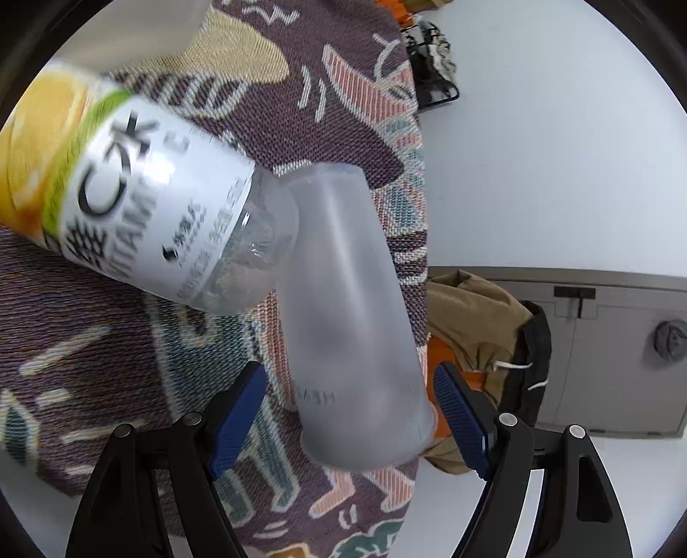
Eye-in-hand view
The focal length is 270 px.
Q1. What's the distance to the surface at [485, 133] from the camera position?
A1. about 117.7 cm

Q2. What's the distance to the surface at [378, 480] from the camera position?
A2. about 20.6 cm

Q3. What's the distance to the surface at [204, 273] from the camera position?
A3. about 6.9 cm

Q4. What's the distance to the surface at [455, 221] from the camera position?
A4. about 138.4 cm

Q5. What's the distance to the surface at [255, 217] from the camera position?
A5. about 7.9 cm

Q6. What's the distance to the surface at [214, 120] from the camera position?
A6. about 11.7 cm

